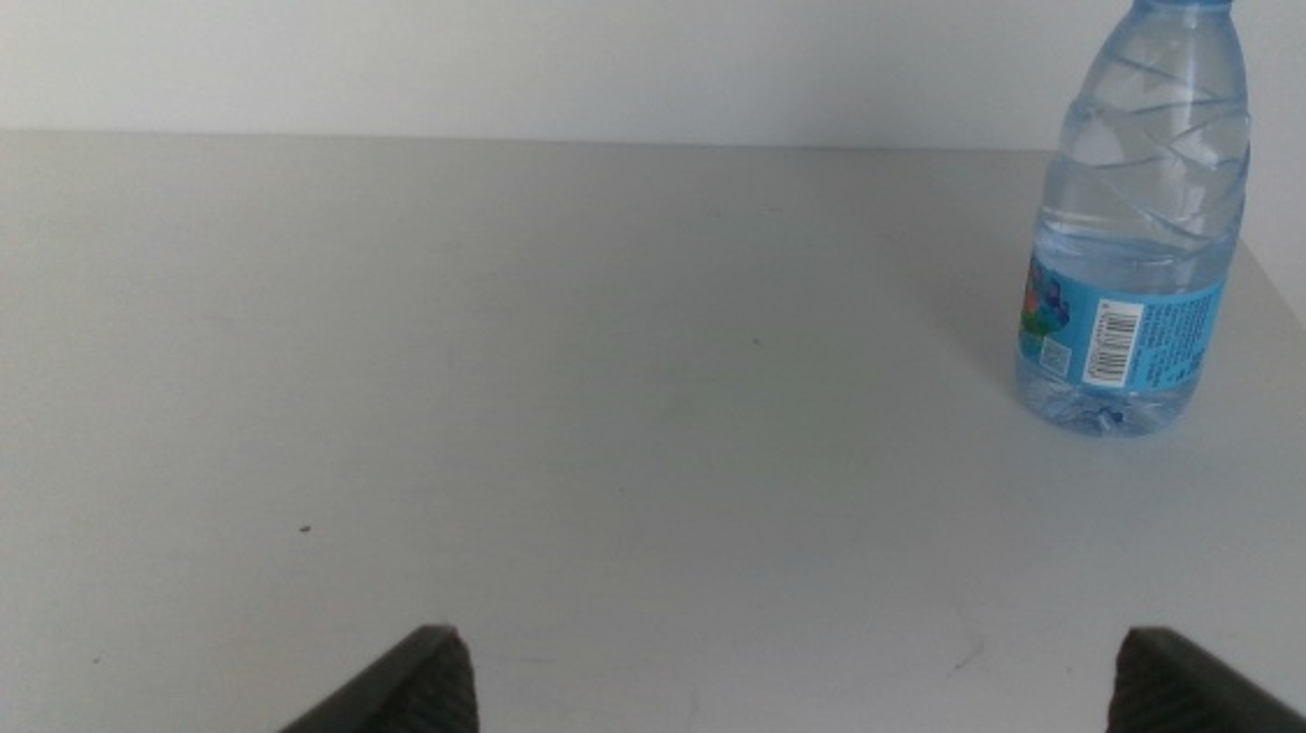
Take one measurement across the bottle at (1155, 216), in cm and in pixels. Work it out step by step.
True size ~ 6.1 cm
Opposite edges: (1044, 195), (1238, 232)
Apparent size = sqrt((1238 - 1044)**2 + (232 - 195)**2) = 197 px
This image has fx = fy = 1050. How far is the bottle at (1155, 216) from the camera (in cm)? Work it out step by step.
Distance = focal length * true size / apparent size = 1050 * 6.1 / 197 = 32.5 cm
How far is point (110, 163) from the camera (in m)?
0.597
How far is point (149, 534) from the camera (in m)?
0.352
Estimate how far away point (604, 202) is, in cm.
56.8
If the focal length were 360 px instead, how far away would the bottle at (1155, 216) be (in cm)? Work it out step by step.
Distance = focal length * true size / apparent size = 360 * 6.1 / 197 = 11.1 cm
